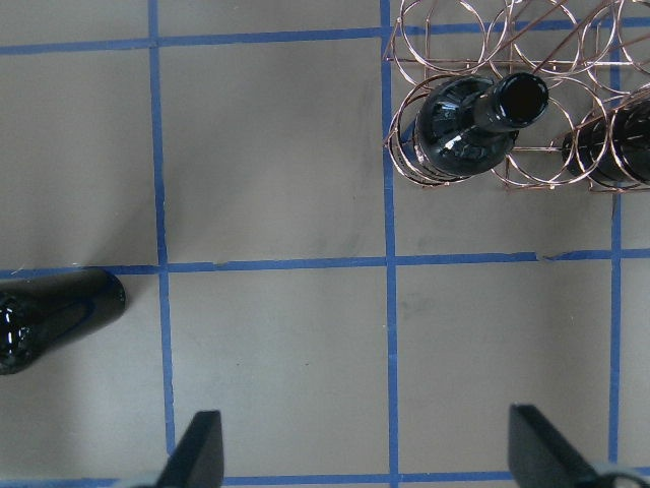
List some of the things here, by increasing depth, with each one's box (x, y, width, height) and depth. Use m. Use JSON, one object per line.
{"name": "dark glass bottle", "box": [413, 72, 135, 107], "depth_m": 0.300}
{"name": "dark glass bottle", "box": [563, 100, 87, 87], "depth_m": 0.361}
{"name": "dark glass bottle", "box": [0, 268, 126, 106], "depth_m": 0.363}

